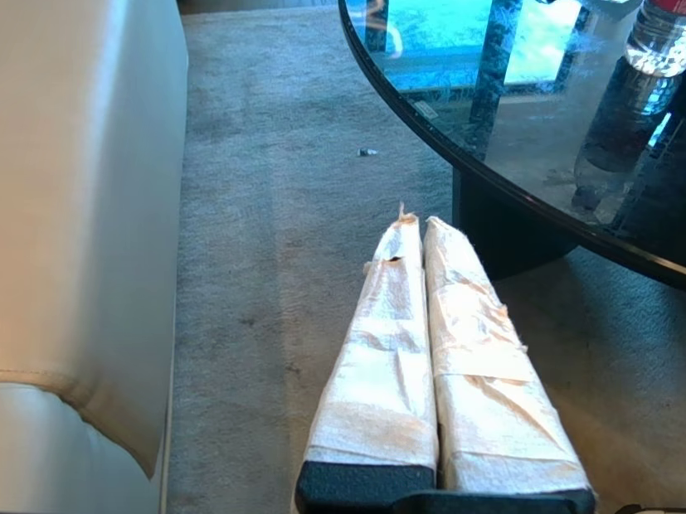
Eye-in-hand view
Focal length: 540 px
[request] How much distance separates the camera from the spot at <195, 172>? (Unit: cm) Just the number.
[reply] 107.1
[request] Check whether the spot at <238, 135> lies at a greater depth than the spot at <561, 360>. Return a boolean.
[reply] True
[request] Distance of the spot at <178, 308> from the lens? (Unit: cm) Just the number.
[reply] 87.8
[request] What is the depth separation between the spot at <592, 35> and the spot at <377, 181>, the farther of the two? (Unit: cm) Just the number.
[reply] 49.5
[request] Camera distance of the spot at <158, 185>? (Unit: cm) Just the number.
[reply] 64.2
[request] Can you measure the spot at <195, 172> to the spot at <158, 185>? (Unit: cm) Just the number.
[reply] 44.2
